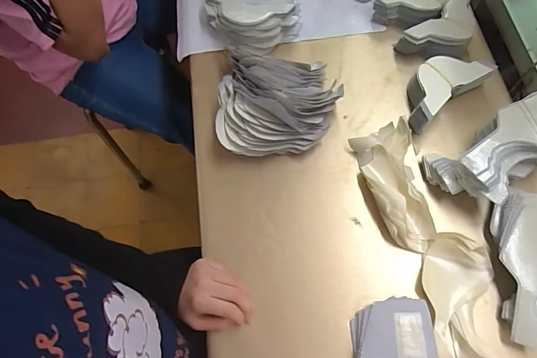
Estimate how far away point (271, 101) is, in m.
0.531
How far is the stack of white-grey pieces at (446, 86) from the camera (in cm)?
58.4
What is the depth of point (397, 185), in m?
0.512
